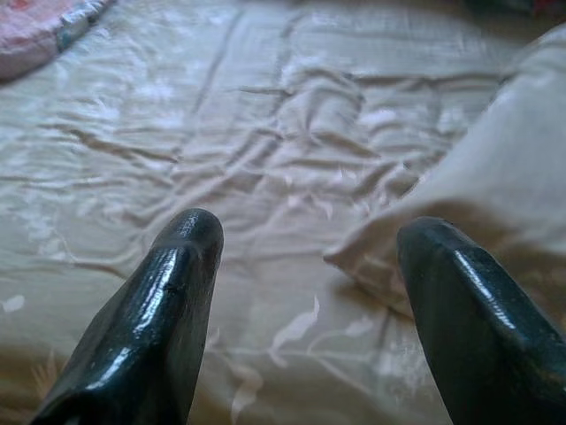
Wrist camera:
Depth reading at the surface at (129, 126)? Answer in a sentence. The surface at (129, 126) has a depth from the camera of 597 millimetres.
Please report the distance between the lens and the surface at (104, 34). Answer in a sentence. The distance from the camera to the surface at (104, 34) is 812 millimetres.
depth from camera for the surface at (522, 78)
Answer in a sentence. The camera depth at the surface at (522, 78) is 531 millimetres.
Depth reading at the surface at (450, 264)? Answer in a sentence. The camera sees the surface at (450, 264) at a depth of 74 millimetres.
